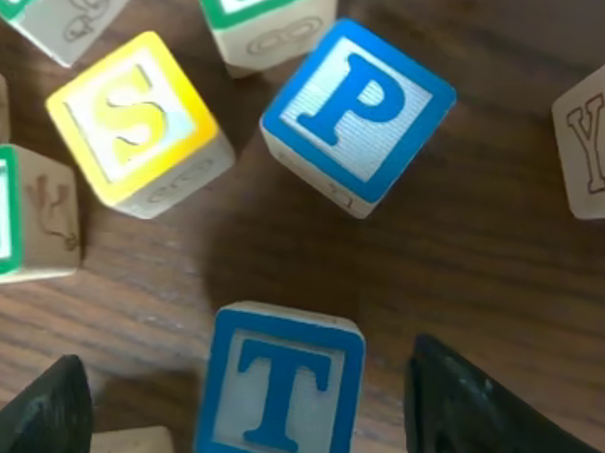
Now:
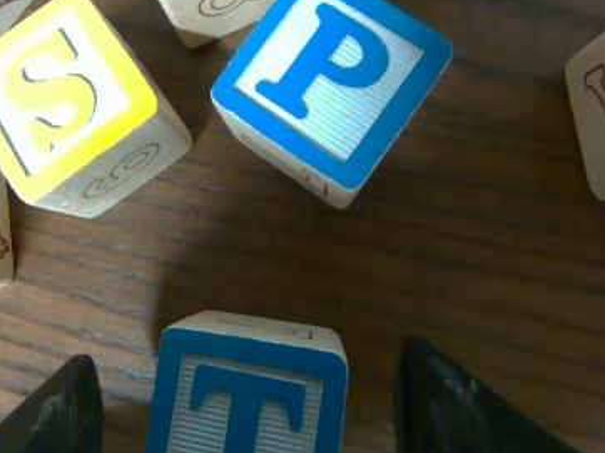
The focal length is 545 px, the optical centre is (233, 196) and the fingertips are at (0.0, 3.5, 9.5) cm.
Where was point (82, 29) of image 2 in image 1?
[155, 65]
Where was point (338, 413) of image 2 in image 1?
[356, 379]
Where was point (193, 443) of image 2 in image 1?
[240, 400]
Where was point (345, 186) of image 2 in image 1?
[366, 201]
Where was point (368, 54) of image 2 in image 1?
[388, 95]
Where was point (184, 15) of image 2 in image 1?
[235, 54]
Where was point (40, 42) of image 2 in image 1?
[121, 75]
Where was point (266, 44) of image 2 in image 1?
[306, 84]
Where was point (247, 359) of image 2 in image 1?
[284, 336]
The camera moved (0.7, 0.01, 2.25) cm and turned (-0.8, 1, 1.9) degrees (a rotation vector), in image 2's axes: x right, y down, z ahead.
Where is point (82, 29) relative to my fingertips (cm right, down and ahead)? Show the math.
Same point in image 1: (155, 65)
Lens distortion: small
Without the rotation = (155, 65) rotated by (0.8, -1, -1.9) degrees = (141, 59)
Disparity in x = 141 − 82 = 59 px
Pixels from centre = 141 − 233 = -92 px
Depth = (focal length × move right − pixels from centre × move ahead) / disparity = (545 × 0.7 − (-92) × 2.25) / 59 = (381.5 − (-207)) / 59 = 588.5 / 59 = 10.0 cm
Right of the camera = (x − centre x) × depth / focal length = (82 − 233) × 10.0 / 545 = -2.8 cm
Down from the camera = (y − centre y) × depth / focal length = (29 − 196) × 10.0 / 545 = -3.1 cm
Offset = (right, down, depth) − fingertips = (-2.8, -3.1, 10.0) − (0.0, 3.5, 9.5) = (-2.8, -6.6, 0.5) cm
Between the fingers? no
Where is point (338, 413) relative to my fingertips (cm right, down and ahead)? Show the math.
Same point in image 1: (356, 379)
Lens distortion: small
Without the rotation = (356, 379) rotated by (0.8, -1, -1.9) degrees = (351, 366)
Disparity in y = 366 − 413 = -47 px
Pixels from centre = 366 − 196 = 170 px
Depth = (focal length × move down − pixels from centre × move ahead) / disparity = (545 × 0.01 − 170 × 2.25) / (-47) = (5.45 − 382.5) / (-47) = -377.05 / (-47) = 8.0 cm
Right of the camera = (x − centre x) × depth / focal length = (338 − 233) × 8.0 / 545 = 1.5 cm
Down from the camera = (y − centre y) × depth / focal length = (413 − 196) × 8.0 / 545 = 3.2 cm
Offset = (right, down, depth) − fingertips = (1.5, 3.2, 8.0) − (0.0, 3.5, 9.5) = (1.5, -0.3, -1.5) cm
Between the fingers? yes
